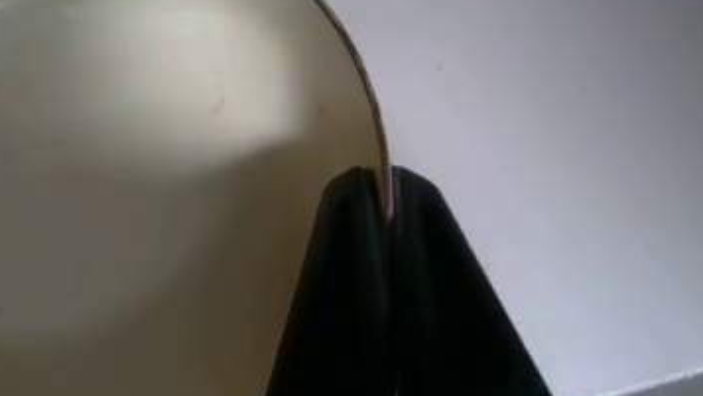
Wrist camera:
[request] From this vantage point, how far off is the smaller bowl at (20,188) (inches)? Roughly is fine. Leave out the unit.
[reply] 6
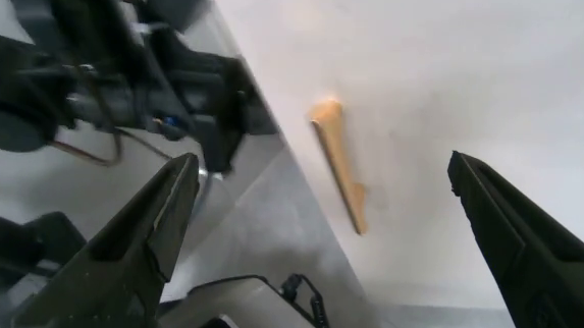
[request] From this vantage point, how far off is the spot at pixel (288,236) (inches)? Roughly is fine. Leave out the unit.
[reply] 36
